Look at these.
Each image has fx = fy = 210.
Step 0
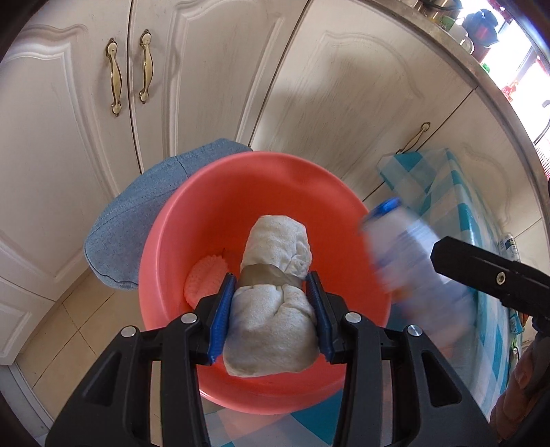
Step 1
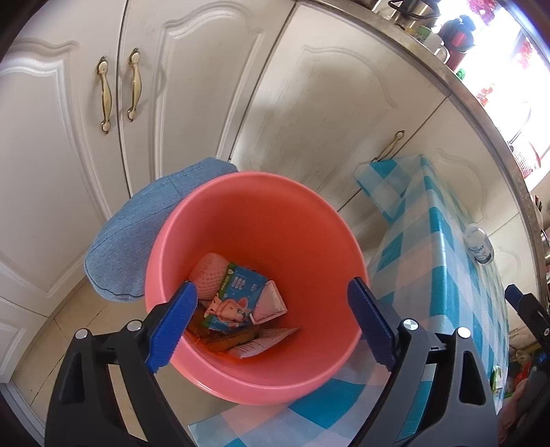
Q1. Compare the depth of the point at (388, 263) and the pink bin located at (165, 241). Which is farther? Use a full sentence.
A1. Between the point at (388, 263) and the pink bin located at (165, 241), the greater distance from the camera belongs to the point at (388, 263).

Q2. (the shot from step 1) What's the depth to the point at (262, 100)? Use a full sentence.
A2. From where the picture was taken, the point at (262, 100) is about 543 millimeters away.

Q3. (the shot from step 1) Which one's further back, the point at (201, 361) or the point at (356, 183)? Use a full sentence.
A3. Comparing how far the point at (201, 361) and the point at (356, 183) are from the camera, the farther is the point at (356, 183).

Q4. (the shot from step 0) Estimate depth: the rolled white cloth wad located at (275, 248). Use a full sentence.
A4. The z-distance from the camera to the rolled white cloth wad located at (275, 248) is 119 millimeters.

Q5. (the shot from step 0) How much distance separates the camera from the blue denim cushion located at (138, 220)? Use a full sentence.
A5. The range from the camera to the blue denim cushion located at (138, 220) is 172 millimeters.

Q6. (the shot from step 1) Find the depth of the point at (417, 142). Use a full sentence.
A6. The camera sees the point at (417, 142) at a depth of 392 millimeters.

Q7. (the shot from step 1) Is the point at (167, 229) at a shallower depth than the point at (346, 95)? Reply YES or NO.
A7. YES.

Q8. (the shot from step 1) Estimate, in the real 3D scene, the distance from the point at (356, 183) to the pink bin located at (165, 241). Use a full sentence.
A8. The actual distance between the point at (356, 183) and the pink bin located at (165, 241) is close to 539 millimeters.

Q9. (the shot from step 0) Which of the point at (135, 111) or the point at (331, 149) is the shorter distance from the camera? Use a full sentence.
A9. The point at (135, 111) and the point at (331, 149) differ in depth, and the closer of them is the point at (135, 111).

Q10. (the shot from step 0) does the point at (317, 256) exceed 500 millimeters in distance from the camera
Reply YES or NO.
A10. NO.

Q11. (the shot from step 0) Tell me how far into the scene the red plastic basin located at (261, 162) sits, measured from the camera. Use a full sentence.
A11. The estimated depth of the red plastic basin located at (261, 162) from the camera is 193 millimeters.

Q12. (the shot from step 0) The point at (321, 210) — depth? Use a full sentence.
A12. The estimated depth of the point at (321, 210) from the camera is 234 millimeters.

